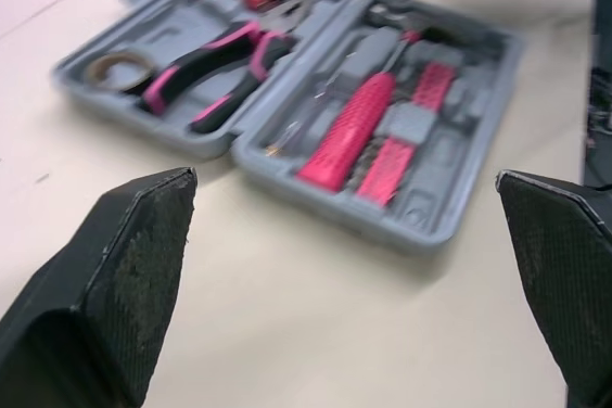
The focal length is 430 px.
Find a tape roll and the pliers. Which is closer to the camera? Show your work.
Tape roll: at (99, 78), depth ≈ 25.7 cm
Pliers: at (263, 39), depth ≈ 28.4 cm
Comparison: 25.7 < 28.4
Closer: tape roll
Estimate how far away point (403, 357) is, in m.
0.174
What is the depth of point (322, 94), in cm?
26.6
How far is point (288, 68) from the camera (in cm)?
27.1
